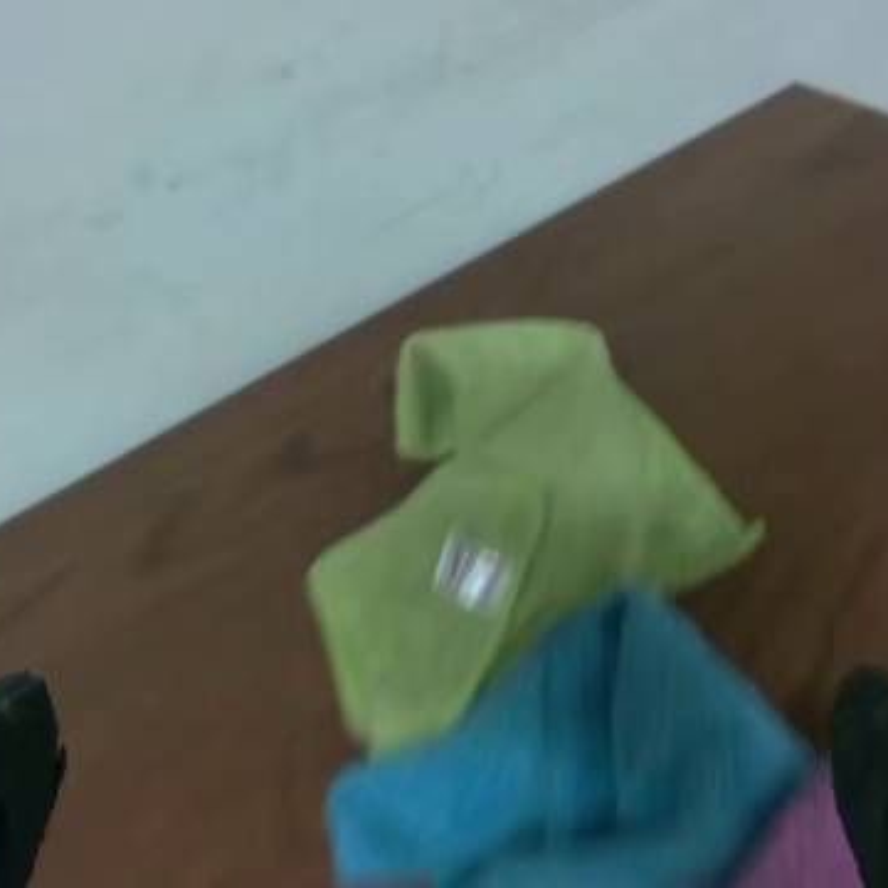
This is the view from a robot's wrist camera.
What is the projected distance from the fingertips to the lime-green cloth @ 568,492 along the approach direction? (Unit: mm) It's 236 millimetres.
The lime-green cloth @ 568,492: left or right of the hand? Right, as far as I can tell.
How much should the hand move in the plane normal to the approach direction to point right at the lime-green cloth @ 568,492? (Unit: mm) It's 58 millimetres to the right and 94 millimetres down in the gripper's frame.
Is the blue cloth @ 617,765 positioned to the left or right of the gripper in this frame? That's right.
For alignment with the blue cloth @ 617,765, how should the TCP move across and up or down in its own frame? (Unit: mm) The in-plane displacement from the gripper axis to the blue cloth @ 617,765 amounts to 64 millimetres to the right and 147 millimetres down.
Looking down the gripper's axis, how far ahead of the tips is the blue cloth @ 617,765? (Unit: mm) About 134 millimetres along the axis.
